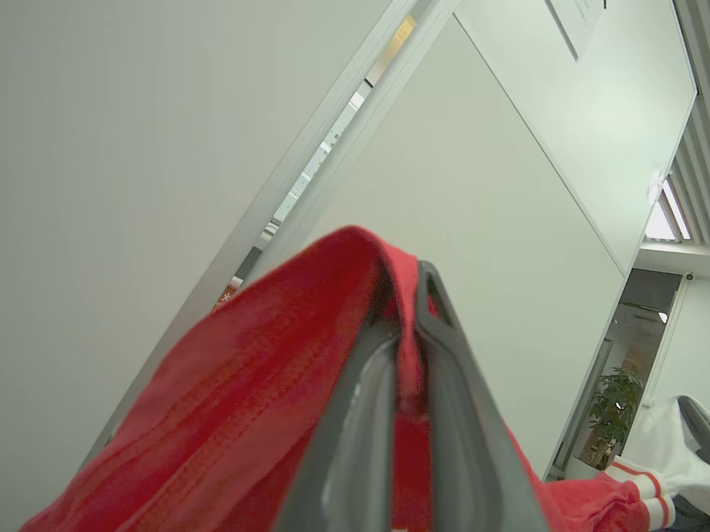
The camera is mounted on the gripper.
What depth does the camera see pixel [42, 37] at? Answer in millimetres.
350 millimetres
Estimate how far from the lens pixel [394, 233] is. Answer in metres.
0.584 metres
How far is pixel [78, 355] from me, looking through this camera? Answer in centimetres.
41.3 centimetres
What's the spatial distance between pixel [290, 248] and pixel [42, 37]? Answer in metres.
0.323 metres
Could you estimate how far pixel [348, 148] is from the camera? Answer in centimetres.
51.6 centimetres
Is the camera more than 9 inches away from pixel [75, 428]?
Yes
